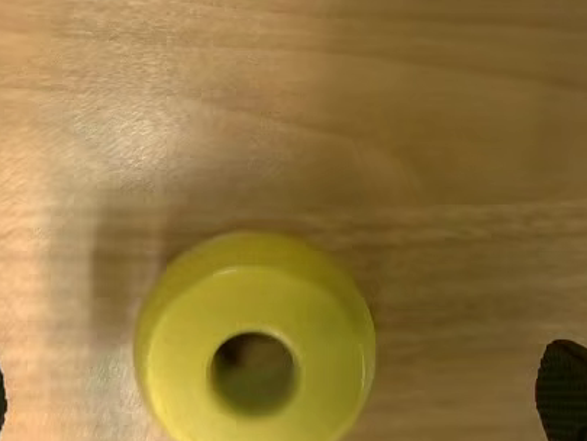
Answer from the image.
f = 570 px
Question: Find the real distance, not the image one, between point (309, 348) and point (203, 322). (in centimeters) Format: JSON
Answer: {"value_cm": 2.0}

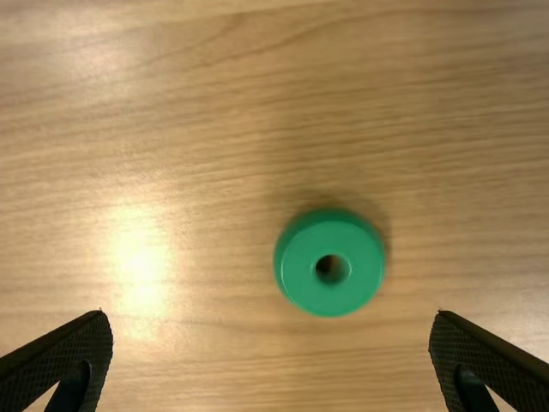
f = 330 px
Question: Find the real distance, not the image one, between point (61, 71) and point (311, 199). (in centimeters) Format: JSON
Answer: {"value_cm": 14.7}

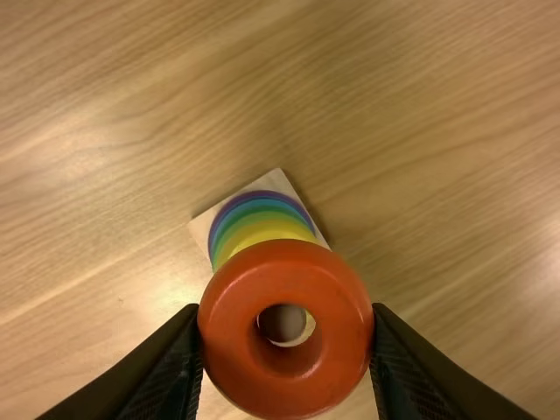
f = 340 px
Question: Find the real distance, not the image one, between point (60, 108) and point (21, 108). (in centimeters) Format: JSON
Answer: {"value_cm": 2.8}

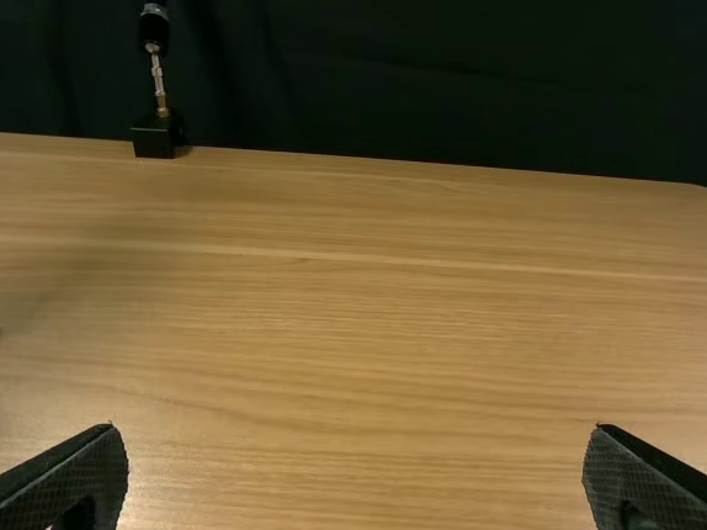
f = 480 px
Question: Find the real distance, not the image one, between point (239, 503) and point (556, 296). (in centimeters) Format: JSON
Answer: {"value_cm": 29.3}

